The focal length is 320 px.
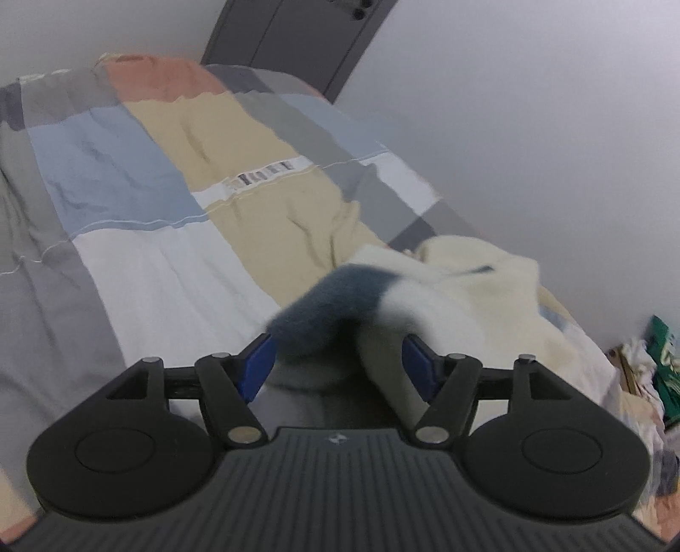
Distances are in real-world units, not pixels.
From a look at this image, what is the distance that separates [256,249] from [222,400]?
0.26 metres

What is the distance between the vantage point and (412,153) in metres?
1.20

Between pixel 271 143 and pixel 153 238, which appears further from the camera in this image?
pixel 271 143

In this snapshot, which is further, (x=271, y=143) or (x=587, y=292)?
(x=587, y=292)

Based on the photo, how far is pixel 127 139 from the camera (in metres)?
0.32

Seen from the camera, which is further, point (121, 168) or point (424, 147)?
point (424, 147)

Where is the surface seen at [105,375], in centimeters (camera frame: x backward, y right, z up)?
(-16.2, -15.7, -7.2)

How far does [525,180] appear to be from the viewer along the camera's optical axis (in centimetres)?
100.8

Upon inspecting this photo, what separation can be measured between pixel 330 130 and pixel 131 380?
66.6cm

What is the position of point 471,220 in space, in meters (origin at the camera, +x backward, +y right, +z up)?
(-1.180, 0.528, 0.192)

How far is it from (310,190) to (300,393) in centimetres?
30.3

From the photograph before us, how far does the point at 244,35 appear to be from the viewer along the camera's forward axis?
4.267 ft

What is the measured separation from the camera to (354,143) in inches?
26.49

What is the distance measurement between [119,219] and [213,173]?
14.7cm

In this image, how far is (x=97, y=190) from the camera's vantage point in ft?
0.82

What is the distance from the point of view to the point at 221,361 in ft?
0.33

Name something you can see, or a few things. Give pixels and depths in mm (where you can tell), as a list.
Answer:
- dark grey door (289,38): 1210 mm
- bedspread (148,263): 242 mm
- cream fleece (467,289)

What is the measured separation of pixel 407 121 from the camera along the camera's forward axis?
1151 mm
